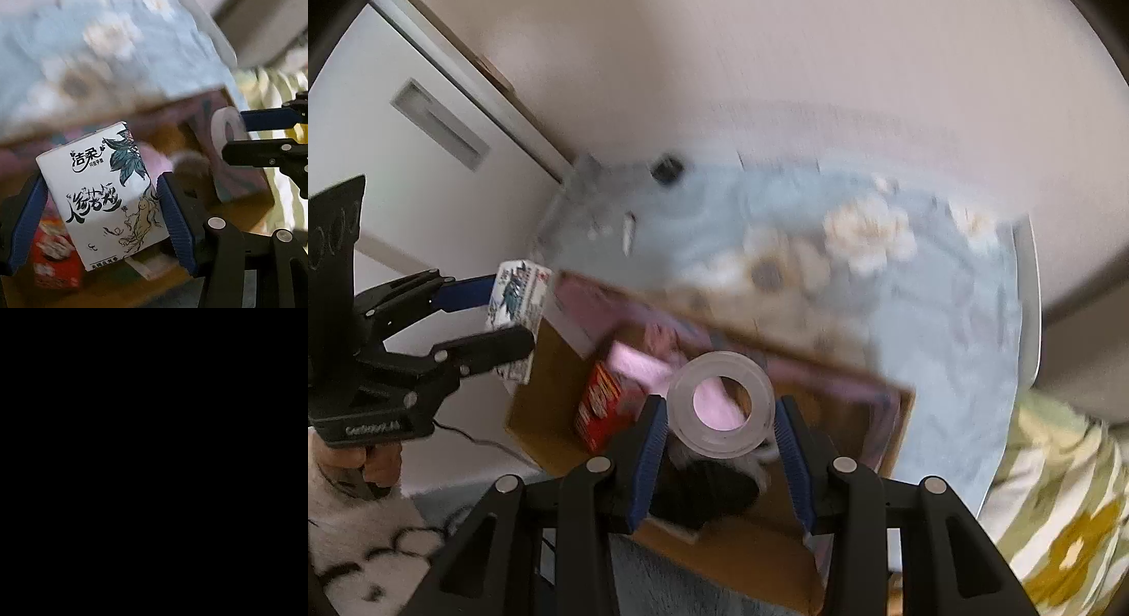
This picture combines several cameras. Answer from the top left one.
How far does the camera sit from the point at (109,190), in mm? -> Roughly 111 mm.
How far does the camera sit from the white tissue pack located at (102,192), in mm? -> Roughly 110 mm.
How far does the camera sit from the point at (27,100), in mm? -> Roughly 277 mm.
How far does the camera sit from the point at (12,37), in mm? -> Roughly 283 mm.
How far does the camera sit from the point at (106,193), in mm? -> Roughly 110 mm.
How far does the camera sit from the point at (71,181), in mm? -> Roughly 107 mm.
